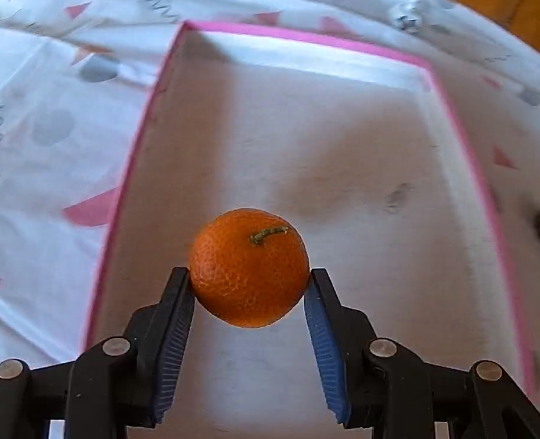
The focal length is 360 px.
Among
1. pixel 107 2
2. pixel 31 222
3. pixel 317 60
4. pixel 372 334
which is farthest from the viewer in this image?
pixel 107 2

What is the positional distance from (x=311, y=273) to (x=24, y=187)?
0.521ft

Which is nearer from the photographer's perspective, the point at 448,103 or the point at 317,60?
the point at 448,103

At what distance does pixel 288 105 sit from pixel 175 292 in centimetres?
16.1

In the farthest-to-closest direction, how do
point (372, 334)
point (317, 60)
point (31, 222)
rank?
point (317, 60)
point (31, 222)
point (372, 334)

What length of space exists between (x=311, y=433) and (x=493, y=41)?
1.504ft

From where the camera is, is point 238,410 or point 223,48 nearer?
point 238,410

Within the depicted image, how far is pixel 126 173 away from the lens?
146 millimetres

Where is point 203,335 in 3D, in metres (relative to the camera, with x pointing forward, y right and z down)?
(0.145, -0.027, 0.049)

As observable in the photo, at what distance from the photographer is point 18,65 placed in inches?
8.32

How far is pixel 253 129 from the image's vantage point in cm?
20.8

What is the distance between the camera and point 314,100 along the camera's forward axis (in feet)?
0.761

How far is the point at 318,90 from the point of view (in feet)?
0.779

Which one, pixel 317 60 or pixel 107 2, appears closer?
pixel 317 60

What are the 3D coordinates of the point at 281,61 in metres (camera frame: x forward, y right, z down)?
(0.241, 0.009, -0.112)

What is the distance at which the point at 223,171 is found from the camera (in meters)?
0.189

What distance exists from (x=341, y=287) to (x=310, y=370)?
0.138 feet

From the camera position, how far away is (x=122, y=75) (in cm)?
22.0

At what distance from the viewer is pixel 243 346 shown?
0.479ft

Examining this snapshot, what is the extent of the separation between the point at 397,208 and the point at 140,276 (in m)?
0.140

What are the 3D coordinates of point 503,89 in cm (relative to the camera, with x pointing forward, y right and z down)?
(28.1, 22.9, -11.7)

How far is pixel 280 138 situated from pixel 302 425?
152 millimetres

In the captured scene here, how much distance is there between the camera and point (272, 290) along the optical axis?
10.3 cm
